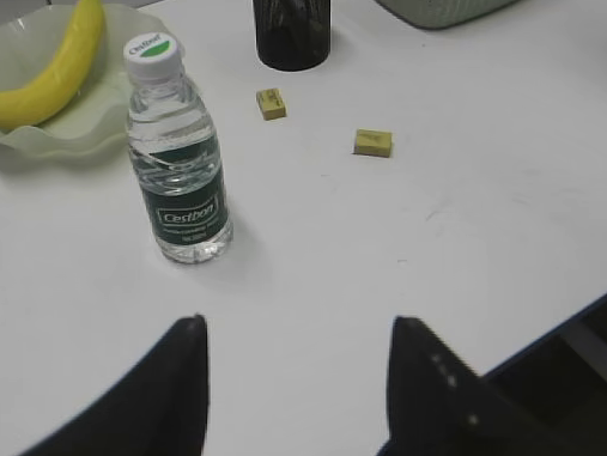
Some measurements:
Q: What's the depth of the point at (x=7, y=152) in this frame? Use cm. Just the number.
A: 52.6
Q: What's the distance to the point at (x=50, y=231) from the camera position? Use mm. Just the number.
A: 464
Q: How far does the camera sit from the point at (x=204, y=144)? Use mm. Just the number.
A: 369
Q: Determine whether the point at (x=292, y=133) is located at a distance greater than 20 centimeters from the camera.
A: yes
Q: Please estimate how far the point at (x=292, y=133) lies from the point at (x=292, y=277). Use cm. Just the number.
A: 16.1
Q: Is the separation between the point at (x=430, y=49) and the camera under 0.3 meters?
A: no
